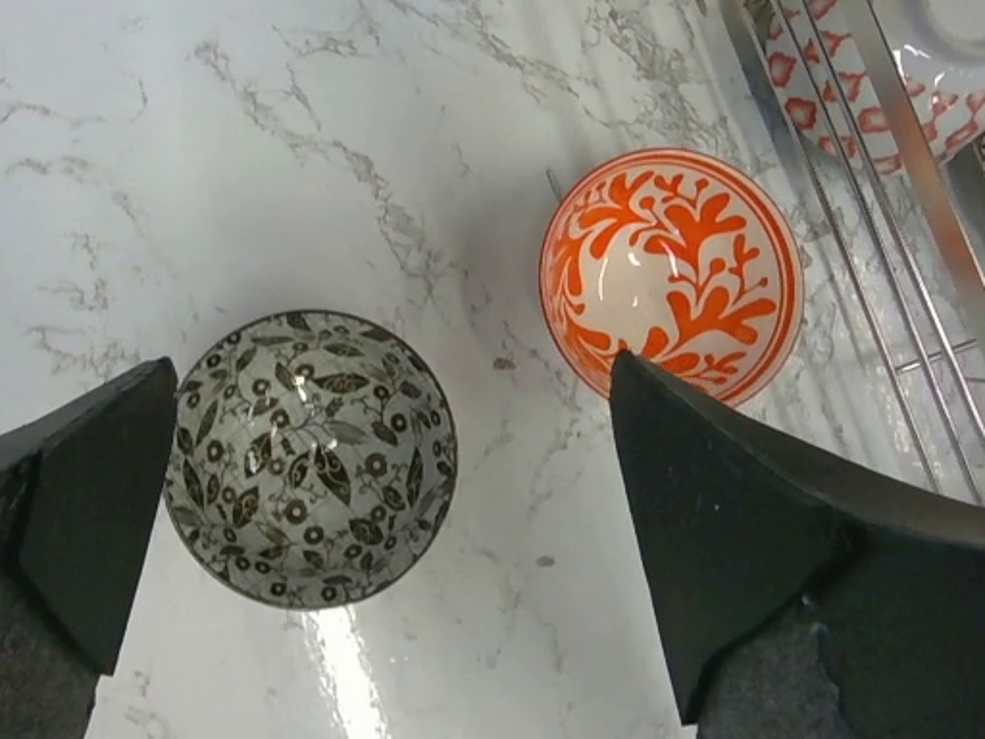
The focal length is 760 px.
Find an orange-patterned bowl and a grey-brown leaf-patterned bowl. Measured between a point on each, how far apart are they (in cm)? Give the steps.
Orange-patterned bowl: at (668, 262), depth ≈ 36.1 cm
Grey-brown leaf-patterned bowl: at (314, 455), depth ≈ 34.6 cm
Difference across the image ≈ 19.0 cm
Depth difference = 36.1 - 34.6 = 1.5 cm
Total distance = √(difference across the image² + depth difference²) = √(19.0² + 1.5²) = 19.1 cm
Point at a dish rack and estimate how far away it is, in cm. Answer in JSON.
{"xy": [912, 239], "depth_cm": 38.6}
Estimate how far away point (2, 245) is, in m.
0.359
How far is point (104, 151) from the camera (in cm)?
36.8
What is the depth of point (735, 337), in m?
0.338
